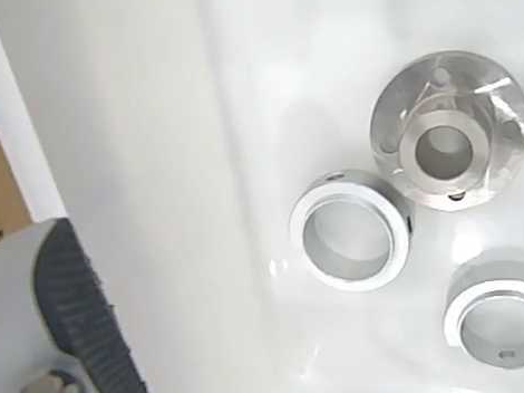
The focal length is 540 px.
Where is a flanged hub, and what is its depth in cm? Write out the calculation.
Location: (449, 143)
Endpoints: (381, 95), (520, 164)
Size in pixels = √((520 - 381)² + (164 - 95)²) = 155 px
Real size ≈ 5.3 cm
Depth = focal length · real size / size in pixels = 540 · 5.3 / 155 = 18.5 cm
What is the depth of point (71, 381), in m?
0.080
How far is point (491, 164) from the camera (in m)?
0.175
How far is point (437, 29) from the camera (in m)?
0.179
